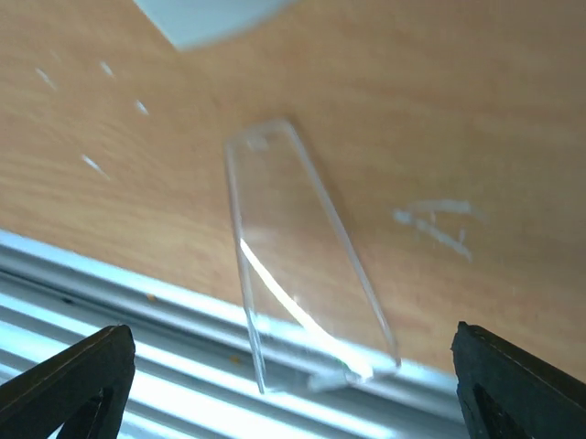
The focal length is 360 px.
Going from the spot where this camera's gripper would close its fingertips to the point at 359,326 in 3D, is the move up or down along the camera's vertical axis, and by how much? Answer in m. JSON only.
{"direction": "down", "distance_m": 0.026}

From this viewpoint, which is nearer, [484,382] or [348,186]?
[484,382]

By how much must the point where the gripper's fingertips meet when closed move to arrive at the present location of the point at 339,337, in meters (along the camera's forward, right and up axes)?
(0.104, 0.026, -0.033)

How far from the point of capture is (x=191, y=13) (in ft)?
0.634

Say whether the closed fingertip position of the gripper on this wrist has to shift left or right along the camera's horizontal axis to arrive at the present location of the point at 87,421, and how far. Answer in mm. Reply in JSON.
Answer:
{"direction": "left", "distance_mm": 46}

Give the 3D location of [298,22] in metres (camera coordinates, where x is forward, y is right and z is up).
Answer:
(0.186, 0.004, 0.101)

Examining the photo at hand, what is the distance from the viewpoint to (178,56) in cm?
20.0

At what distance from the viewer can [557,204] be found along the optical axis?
6.81 inches

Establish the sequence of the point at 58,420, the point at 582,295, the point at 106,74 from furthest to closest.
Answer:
the point at 106,74 → the point at 582,295 → the point at 58,420

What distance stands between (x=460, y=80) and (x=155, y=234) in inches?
7.28

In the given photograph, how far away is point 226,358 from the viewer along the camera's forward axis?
214mm

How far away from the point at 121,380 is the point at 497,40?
0.674 feet

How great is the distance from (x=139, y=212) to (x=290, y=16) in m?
0.139

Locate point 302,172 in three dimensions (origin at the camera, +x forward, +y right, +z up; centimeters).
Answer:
(19.4, 0.7, 2.4)

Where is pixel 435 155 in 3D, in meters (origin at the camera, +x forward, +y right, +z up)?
(0.181, 0.073, 0.031)

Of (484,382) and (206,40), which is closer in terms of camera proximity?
(484,382)

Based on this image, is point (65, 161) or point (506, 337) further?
point (65, 161)

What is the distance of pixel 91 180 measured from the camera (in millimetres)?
217

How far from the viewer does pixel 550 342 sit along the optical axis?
18.0cm

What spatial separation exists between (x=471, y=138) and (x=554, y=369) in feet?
0.444

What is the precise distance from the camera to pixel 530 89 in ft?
0.558

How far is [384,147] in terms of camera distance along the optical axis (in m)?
0.185

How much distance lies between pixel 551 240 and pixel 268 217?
14.3 centimetres

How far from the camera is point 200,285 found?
211mm

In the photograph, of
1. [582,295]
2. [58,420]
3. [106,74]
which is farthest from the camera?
[106,74]

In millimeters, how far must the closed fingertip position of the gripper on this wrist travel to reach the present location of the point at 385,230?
109
